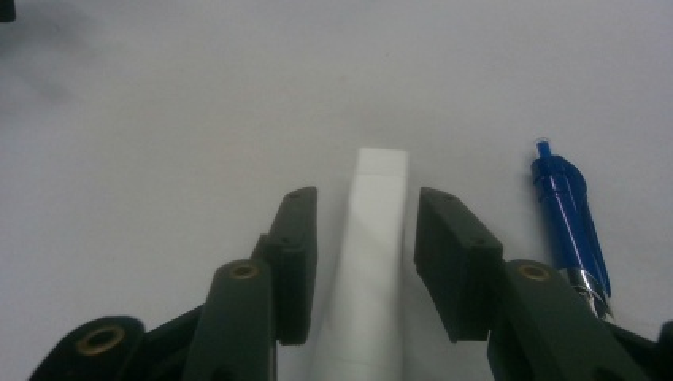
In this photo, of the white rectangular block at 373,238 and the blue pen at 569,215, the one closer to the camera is the white rectangular block.
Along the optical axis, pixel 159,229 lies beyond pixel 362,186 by 40 mm.
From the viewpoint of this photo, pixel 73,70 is 204 mm away.
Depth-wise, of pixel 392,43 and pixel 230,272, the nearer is pixel 230,272.
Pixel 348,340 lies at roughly 76 mm from the camera.
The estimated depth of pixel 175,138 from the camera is 167 mm.
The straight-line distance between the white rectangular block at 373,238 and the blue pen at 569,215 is 73 mm.
